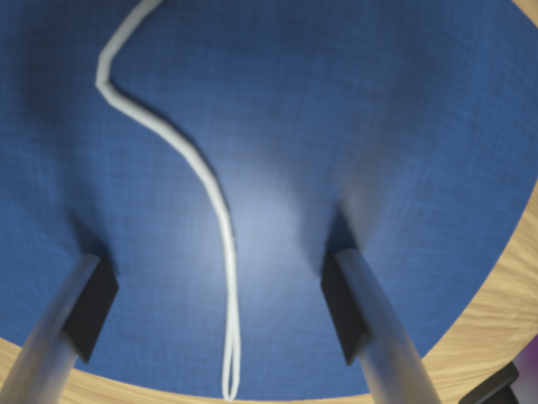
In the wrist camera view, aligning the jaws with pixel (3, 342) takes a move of 152 millimetres left and 83 millimetres down.
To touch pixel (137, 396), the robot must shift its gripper 57 millimetres left, 112 millimetres down and 5 millimetres forward.
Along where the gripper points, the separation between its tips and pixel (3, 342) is 6 millimetres.
